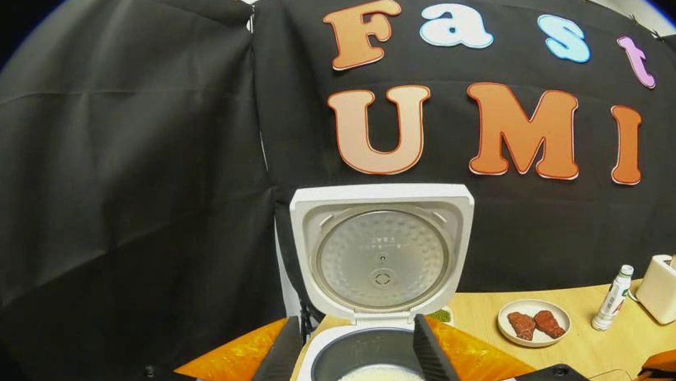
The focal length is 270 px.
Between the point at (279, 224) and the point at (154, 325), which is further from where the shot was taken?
point at (279, 224)
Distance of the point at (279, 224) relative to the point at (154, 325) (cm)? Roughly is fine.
70
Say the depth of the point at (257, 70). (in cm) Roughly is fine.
98
